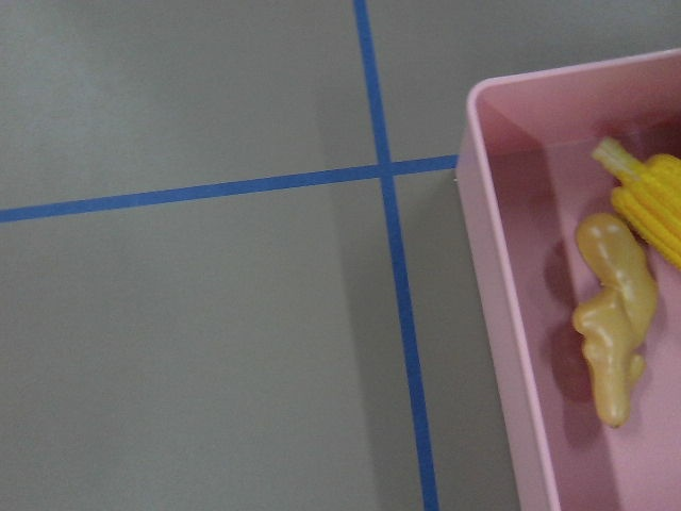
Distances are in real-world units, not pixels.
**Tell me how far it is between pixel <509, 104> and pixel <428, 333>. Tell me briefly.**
The distance from pixel <509, 104> to pixel <428, 333> is 15.8 cm.

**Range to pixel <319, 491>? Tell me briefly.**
The distance from the camera to pixel <319, 491> is 33.5 cm.

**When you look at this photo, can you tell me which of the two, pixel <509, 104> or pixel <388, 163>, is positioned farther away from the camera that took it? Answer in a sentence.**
Out of pixel <509, 104> and pixel <388, 163>, the one further from the camera is pixel <388, 163>.

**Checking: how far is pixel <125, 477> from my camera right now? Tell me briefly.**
Pixel <125, 477> appears at a camera distance of 34.3 cm.

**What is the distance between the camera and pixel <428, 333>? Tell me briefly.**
The distance from the camera to pixel <428, 333> is 34.6 cm.

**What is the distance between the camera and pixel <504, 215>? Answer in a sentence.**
In this image, the depth of pixel <504, 215> is roughly 35.3 cm.

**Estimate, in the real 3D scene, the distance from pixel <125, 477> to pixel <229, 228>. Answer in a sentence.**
In the real scene, pixel <125, 477> and pixel <229, 228> are separated by 18.8 cm, point to point.

